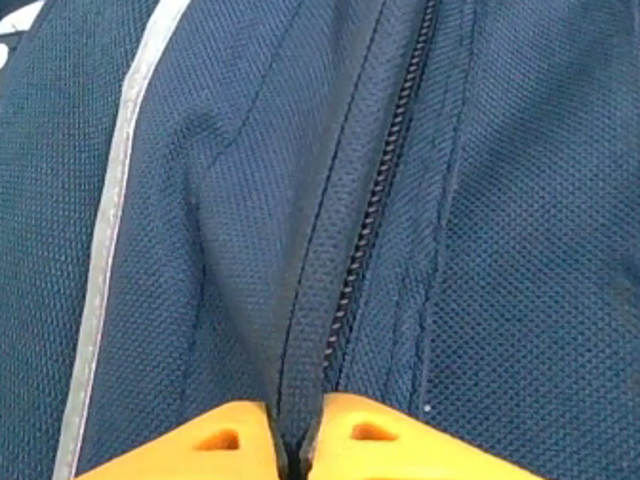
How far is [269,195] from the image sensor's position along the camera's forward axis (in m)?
0.111

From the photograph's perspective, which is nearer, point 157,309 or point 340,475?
point 340,475

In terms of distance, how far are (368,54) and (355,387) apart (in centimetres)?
4.8

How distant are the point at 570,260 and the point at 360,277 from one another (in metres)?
0.034

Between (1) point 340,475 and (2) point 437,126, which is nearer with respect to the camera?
(1) point 340,475

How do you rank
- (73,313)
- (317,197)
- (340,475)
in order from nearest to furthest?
(340,475), (317,197), (73,313)

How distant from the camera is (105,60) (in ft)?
0.505

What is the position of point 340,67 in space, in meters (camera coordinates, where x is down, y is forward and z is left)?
(-0.027, 0.115, -0.003)

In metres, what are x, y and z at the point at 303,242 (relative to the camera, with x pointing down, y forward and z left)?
(0.000, 0.097, 0.002)

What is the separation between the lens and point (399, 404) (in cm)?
10.3

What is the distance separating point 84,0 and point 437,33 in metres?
0.089

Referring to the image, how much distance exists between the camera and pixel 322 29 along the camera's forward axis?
125 mm

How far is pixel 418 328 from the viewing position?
0.348ft

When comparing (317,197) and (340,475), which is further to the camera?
(317,197)

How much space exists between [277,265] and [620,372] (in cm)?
4.9

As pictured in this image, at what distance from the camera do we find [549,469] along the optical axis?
0.104 m

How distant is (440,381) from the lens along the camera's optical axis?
4.20 inches

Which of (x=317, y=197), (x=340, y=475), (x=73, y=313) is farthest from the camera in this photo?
(x=73, y=313)

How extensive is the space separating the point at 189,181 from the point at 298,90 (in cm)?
2.3

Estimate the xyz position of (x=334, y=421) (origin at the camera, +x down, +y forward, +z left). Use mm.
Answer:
(20, 85, -1)

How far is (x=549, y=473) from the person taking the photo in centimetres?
10.4

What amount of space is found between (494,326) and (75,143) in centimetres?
9.0

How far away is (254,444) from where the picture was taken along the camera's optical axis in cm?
8.0
